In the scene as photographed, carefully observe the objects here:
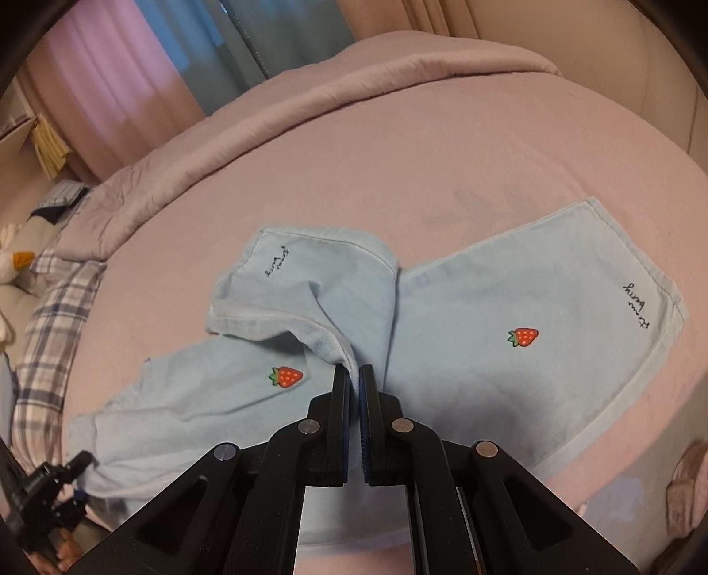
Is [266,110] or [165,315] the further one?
[266,110]

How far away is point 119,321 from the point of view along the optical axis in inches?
12.47

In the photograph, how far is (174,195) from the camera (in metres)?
0.57

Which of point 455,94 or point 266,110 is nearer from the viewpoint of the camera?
point 455,94

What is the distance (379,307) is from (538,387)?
0.308 feet

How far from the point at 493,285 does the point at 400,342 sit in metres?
0.06

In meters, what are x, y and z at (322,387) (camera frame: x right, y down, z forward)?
(-0.018, 0.043, 0.145)

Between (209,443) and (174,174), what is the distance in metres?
0.68

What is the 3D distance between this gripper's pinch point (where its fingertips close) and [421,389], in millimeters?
32

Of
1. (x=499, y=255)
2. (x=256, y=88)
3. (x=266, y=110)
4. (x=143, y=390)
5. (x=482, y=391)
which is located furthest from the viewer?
(x=256, y=88)

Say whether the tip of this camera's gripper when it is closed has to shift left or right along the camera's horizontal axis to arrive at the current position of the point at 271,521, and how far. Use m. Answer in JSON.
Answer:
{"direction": "left", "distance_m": 0.018}

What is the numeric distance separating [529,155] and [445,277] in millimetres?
171

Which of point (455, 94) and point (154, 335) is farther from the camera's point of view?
point (455, 94)

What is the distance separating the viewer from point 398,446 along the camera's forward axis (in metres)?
0.07

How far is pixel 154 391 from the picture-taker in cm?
18.3

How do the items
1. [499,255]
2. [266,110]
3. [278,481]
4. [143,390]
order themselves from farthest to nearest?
[266,110] → [143,390] → [499,255] → [278,481]

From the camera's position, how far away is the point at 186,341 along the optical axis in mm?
216

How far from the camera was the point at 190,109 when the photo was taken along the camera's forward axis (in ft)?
3.02

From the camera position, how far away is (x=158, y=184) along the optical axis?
1.802 feet

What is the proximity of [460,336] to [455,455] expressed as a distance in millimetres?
77

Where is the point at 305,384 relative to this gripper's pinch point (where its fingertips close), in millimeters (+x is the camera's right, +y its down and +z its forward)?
(-28, 6, 20)

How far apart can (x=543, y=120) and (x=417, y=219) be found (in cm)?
24.5

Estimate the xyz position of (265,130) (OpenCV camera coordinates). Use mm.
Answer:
(-195, -386, 495)

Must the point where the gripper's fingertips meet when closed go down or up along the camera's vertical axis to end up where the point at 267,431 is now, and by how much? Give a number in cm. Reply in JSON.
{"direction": "down", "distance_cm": 3.4}

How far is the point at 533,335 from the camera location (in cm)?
12.3

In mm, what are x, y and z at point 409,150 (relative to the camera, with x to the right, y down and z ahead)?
(57, -167, 258)

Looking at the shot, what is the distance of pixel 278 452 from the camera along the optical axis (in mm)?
65
